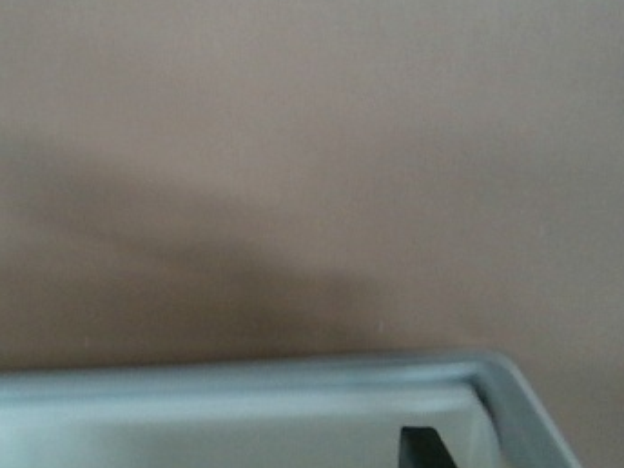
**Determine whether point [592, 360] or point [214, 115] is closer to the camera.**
point [214, 115]

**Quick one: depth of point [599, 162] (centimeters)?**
approx. 27.1 cm

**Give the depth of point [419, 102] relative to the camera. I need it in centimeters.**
approx. 25.7 cm

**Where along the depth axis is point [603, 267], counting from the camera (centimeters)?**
approx. 28.9 cm

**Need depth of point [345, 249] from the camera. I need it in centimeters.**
approx. 28.1 cm

